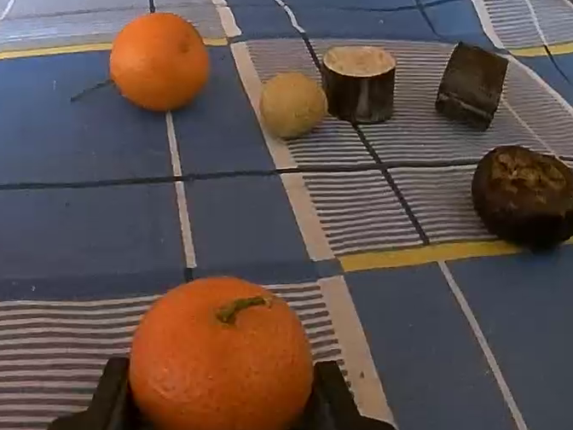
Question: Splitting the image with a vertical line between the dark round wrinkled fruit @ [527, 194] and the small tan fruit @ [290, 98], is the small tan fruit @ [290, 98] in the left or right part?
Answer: Left

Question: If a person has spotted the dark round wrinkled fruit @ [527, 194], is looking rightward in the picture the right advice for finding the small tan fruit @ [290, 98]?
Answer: No

